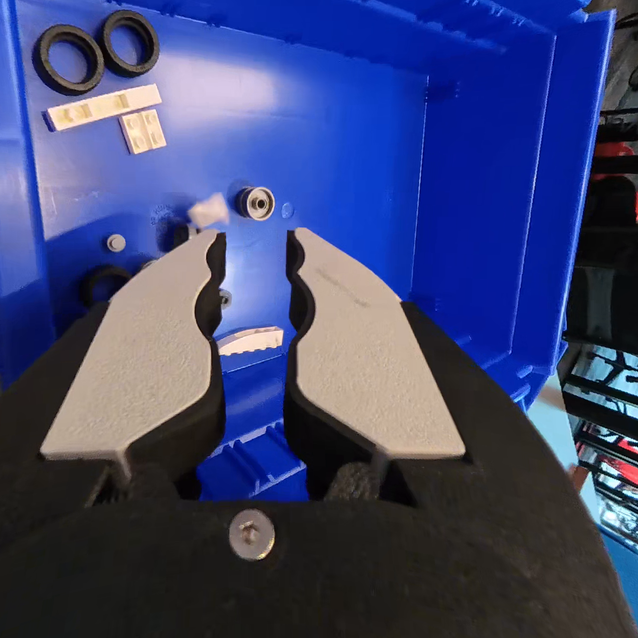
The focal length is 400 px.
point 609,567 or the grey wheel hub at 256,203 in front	point 609,567
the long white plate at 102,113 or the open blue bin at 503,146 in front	the long white plate
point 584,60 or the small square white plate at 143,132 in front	the small square white plate at 143,132
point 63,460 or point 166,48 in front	point 63,460
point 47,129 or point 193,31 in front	point 47,129
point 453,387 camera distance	8.1 cm
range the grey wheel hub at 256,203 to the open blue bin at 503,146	17.2 cm
